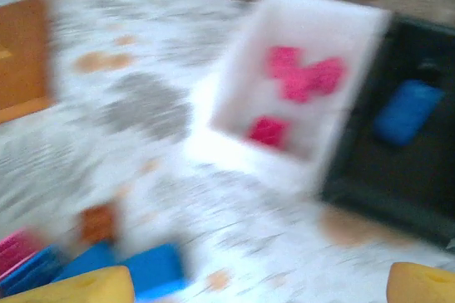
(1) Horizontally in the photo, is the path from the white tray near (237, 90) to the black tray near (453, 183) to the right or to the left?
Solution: right
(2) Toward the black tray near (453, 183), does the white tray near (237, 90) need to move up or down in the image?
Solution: down
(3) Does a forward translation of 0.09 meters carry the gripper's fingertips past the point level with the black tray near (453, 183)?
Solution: no
